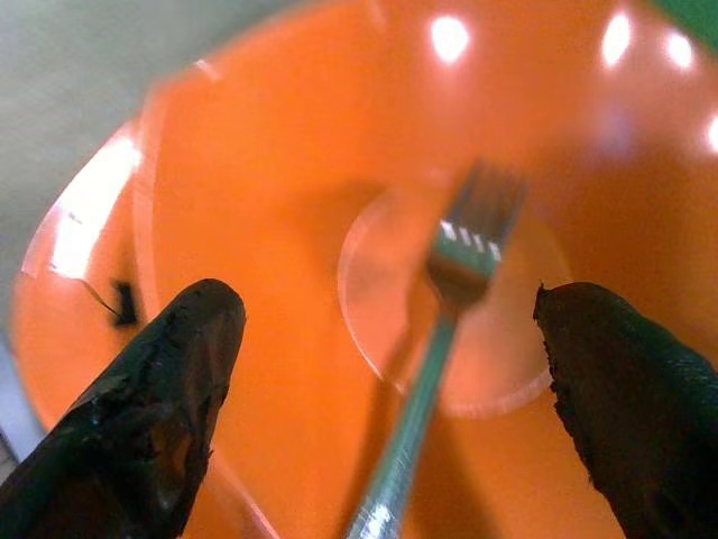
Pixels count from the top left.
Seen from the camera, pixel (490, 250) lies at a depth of 18.6 cm.
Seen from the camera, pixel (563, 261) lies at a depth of 19.3 cm.
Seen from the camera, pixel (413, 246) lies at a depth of 19.3 cm.
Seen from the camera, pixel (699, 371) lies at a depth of 6.5 cm.
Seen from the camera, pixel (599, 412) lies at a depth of 7.9 cm.
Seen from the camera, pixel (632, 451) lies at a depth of 7.1 cm.
